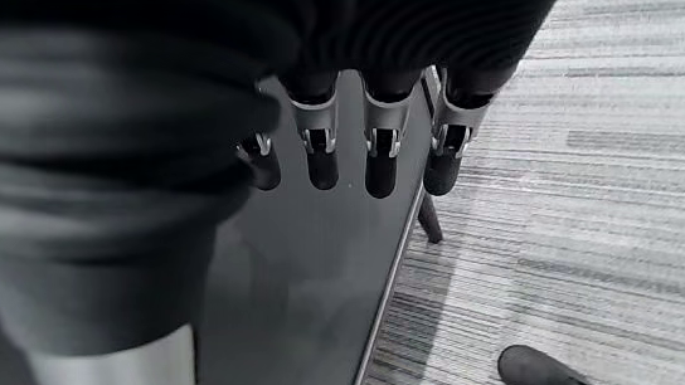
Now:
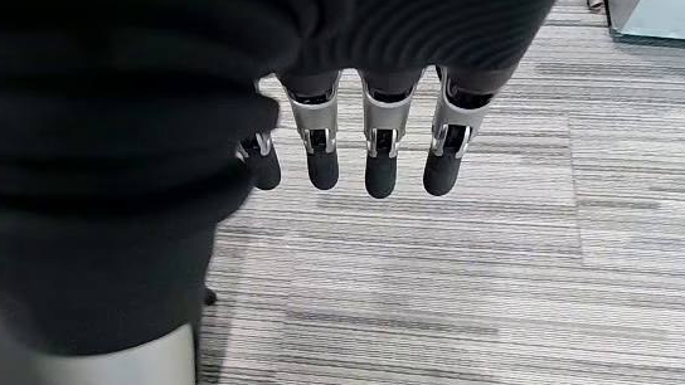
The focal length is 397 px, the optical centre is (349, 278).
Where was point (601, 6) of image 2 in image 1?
out of view
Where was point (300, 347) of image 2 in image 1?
[531, 298]
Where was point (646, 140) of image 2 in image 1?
out of view
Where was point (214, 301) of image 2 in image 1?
[440, 240]
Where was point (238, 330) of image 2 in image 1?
[462, 271]
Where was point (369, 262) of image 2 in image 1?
[632, 212]
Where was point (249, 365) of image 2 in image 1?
[473, 307]
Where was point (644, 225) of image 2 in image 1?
out of view
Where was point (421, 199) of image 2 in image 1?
out of view
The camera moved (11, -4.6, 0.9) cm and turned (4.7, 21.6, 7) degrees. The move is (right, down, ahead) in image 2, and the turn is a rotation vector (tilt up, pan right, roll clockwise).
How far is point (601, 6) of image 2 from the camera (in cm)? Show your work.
Match in image 1: out of view, so can't triangulate
Estimated depth ≈ 75.1 cm
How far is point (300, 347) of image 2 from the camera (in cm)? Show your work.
Match in image 1: (531, 298)
Lens distortion: small
Without the rotation = (531, 298) rotated by (-4.7, -21.6, -7) degrees = (374, 316)
Parallax in x = 374 - 300 = 74 px
Pixels from centre = 374 - 349 = 25 px
Depth = (focal length × move right - pixels from centre × move ahead) / parallax = (397 × 11 - 25 × 0.9) / 74 = (4367 - 22.5) / 74 = 4344.5 / 74 = 58.7 cm
